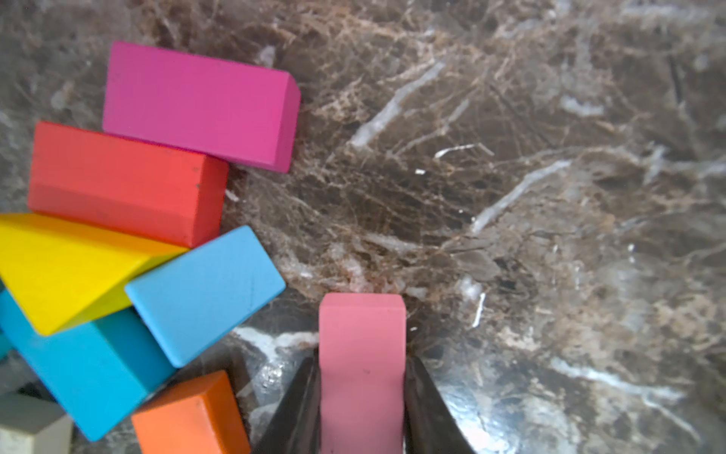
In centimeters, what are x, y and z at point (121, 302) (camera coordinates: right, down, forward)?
(-8.0, 2.4, 8.5)

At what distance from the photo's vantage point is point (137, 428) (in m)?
0.088

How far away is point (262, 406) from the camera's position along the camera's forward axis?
9.9 cm

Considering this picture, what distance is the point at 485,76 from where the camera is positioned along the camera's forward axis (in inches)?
3.59

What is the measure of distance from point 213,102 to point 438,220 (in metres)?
0.085

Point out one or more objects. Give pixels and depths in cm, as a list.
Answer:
- light blue brick (204, 294): 8.1 cm
- red brick (121, 181): 8.2 cm
- light pink wooden brick (361, 334): 8.4 cm
- yellow wedge (67, 271): 7.2 cm
- magenta brick (196, 104): 8.2 cm

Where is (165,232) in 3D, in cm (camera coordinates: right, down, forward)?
(-6.4, 0.2, 8.3)

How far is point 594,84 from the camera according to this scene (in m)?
0.089

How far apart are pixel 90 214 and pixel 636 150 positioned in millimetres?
189

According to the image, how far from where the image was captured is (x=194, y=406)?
86 mm

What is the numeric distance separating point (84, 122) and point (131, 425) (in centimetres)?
11.6

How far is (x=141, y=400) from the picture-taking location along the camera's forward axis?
0.290 ft

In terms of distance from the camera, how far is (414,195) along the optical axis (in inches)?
3.72

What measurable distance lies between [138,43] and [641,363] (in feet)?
0.723

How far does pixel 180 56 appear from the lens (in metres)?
0.082
